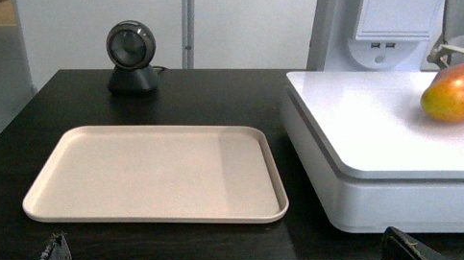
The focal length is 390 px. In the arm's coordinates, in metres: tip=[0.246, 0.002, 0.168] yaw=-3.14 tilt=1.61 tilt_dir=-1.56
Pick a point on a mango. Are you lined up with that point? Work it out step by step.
Mango: at (454, 93)
Going straight down, the gripper lands: below the image
Offset right in the image ≈ 0.273 m
Offset up in the image ≈ 0.314 m
Image right, in the arm's axes = (cos(yaw), sin(yaw)) = (cos(-3.14), sin(-3.14)) = (-1.000, -0.002)
Image up, in the arm's axes = (-sin(yaw), cos(yaw)) = (0.002, -1.000)
Move = offset right * image right + offset up * image up = 0.273 * (-1.000, -0.002) + 0.314 * (0.002, -1.000) = (-0.272, -0.315) m
New position = tip + move = (0.246, 0.002) + (-0.272, -0.315) = (-0.026, -0.313) m
Length of the move = sqrt((-0.272)^2 + (-0.315)^2) = 0.416 m
Lined up (within 0.02 m)? 0.416 >= 0.02, so no
